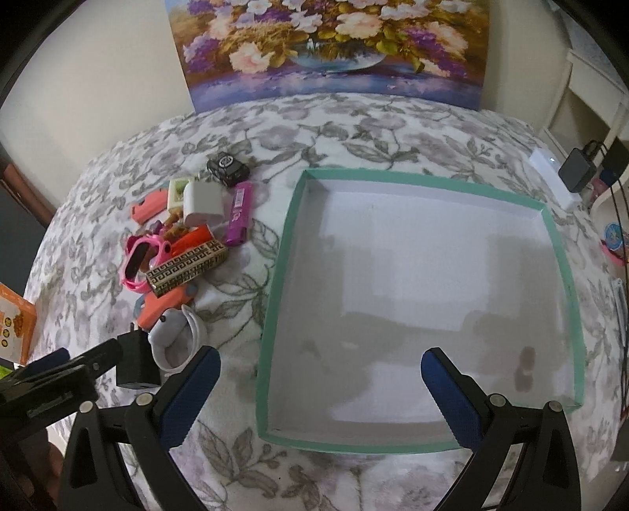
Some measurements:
Could you estimate how far the point at (363, 244) is from the camera?

From the lens, the point at (363, 244) is about 8.2 in away.

Which of the point at (482, 403) and the point at (363, 314) is at the greater distance from the camera?

Of the point at (482, 403) and the point at (363, 314), the more distant from the viewpoint is the point at (363, 314).

Which of the point at (372, 297) and the point at (277, 431) is at the front, depth-wise?

Of the point at (372, 297) and the point at (277, 431), the lower depth value goes to the point at (277, 431).

Depth to the point at (462, 294), please.

The camera sees the point at (462, 294) at a depth of 7.1 in.

how far away is the point at (372, 297) from the point at (482, 403)

The 3D distance between the point at (482, 403) and the point at (372, 297) comes to 5.1 in.

Using depth, how far is the point at (363, 314) from the point at (363, 244)?

The estimated distance from the point at (363, 244) to the point at (363, 314) is 2.5 in.

In the actual world, the point at (462, 294) is how far from the point at (491, 110)?

The distance of the point at (462, 294) from the point at (491, 110) is about 21.0 in.

Depth estimate for the point at (491, 110), please.

The range from the camera to the point at (491, 110) is 14.2 in.

